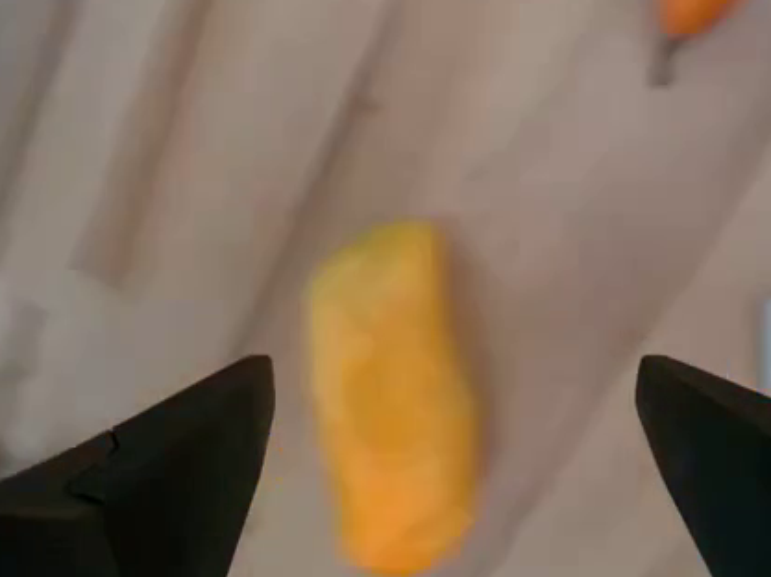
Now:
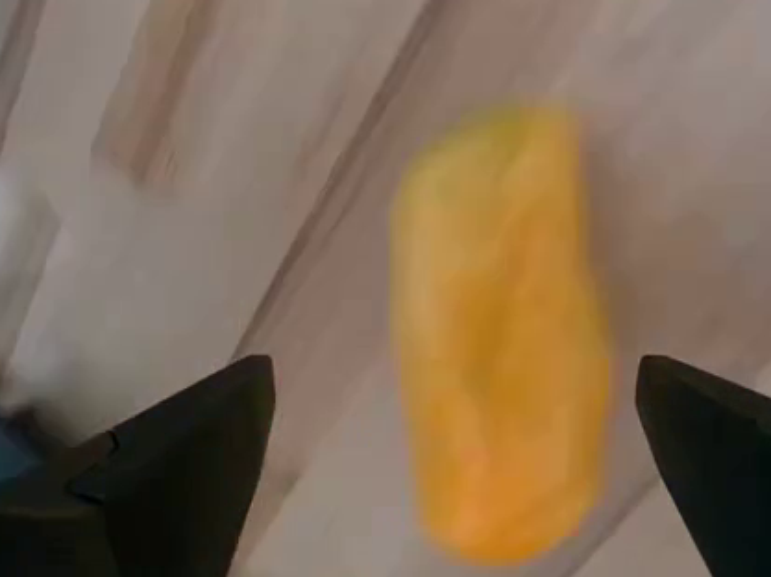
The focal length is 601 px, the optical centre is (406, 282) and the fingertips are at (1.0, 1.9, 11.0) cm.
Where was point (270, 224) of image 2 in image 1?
[218, 318]
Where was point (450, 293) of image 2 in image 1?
[343, 377]
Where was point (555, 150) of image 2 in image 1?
[419, 259]
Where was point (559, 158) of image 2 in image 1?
[422, 264]
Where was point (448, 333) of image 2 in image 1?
[344, 404]
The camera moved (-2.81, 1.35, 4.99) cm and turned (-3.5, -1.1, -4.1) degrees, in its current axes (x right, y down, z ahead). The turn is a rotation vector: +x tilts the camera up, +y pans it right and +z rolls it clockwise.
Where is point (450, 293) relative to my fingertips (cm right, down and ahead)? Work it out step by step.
Match in image 1: (343, 377)
Lens distortion: small
Without the rotation = (343, 377) rotated by (3.5, 1.1, 4.1) degrees = (350, 335)
Disparity in x = 350 − 450 = -100 px
Pixels from centre = 350 − 406 = -56 px
Depth = (focal length × move right − pixels from centre × move ahead) / disparity = (601 × (-2.81) − (-56) × 4.99) / (-100) = (-1688.81 − (-279.44)) / (-100) = -1409.37 / (-100) = 14.1 cm
Right of the camera = (x − centre x) × depth / focal length = (450 − 406) × 14.1 / 601 = 1.0 cm
Down from the camera = (y − centre y) × depth / focal length = (293 − 282) × 14.1 / 601 = 0.3 cm
Offset = (right, down, depth) − fingertips = (1.0, 0.3, 14.1) − (1.0, 1.9, 11.0) = (0.0, -1.6, 3.1) cm
If I closed now, would that point be between the fingertips? no
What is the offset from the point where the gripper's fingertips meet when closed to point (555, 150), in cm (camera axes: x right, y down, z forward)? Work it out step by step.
Match in image 1: (419, 259)
Lens distortion: small
Without the rotation = (419, 259) rotated by (3.5, 1.1, 4.1) degrees = (434, 224)
Disparity in x = 434 − 555 = -121 px
Pixels from centre = 434 − 406 = 28 px
Depth = (focal length × move right − pixels from centre × move ahead) / disparity = (601 × (-2.81) − 28 × 4.99) / (-121) = (-1688.81 − 139.72) / (-121) = -1828.53 / (-121) = 15.1 cm
Right of the camera = (x − centre x) × depth / focal length = (555 − 406) × 15.1 / 601 = 3.7 cm
Down from the camera = (y − centre y) × depth / focal length = (150 − 282) × 15.1 / 601 = -3.3 cm
Offset = (right, down, depth) − fingertips = (3.7, -3.3, 15.1) − (1.0, 1.9, 11.0) = (2.7, -5.2, 4.1) cm
If I closed now, would that point be between the fingertips? no
